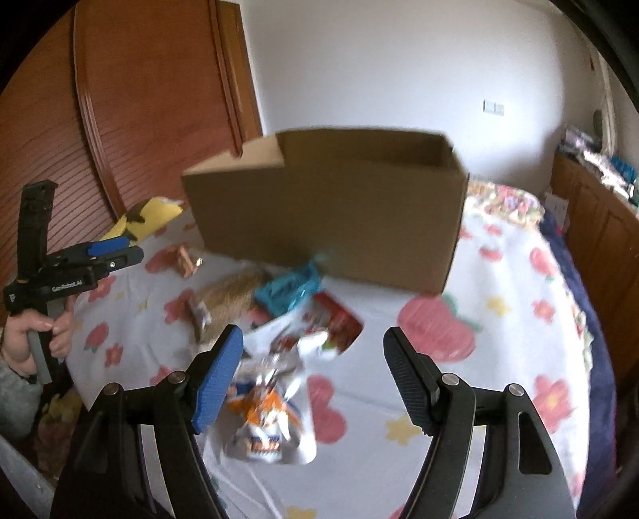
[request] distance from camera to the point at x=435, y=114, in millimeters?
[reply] 1402 millimeters
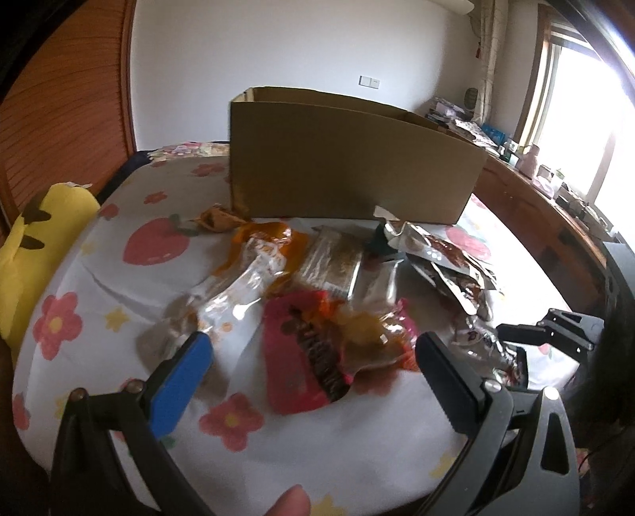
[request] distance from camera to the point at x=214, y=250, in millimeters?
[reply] 212 millimeters
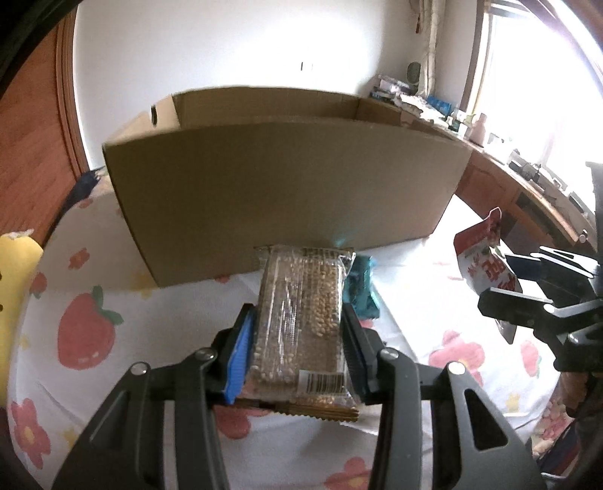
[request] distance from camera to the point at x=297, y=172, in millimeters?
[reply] 137 millimeters
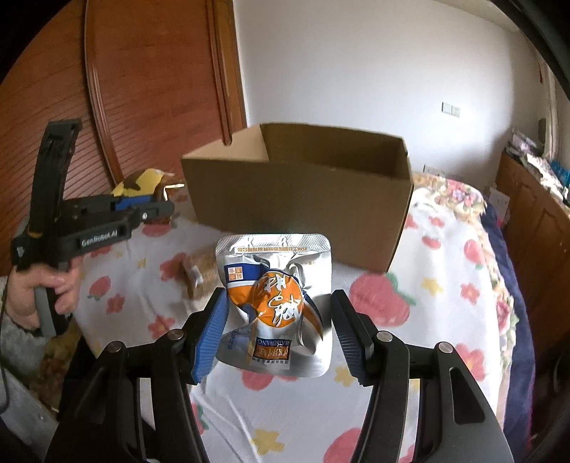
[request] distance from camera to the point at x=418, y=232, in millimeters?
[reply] 307 millimeters
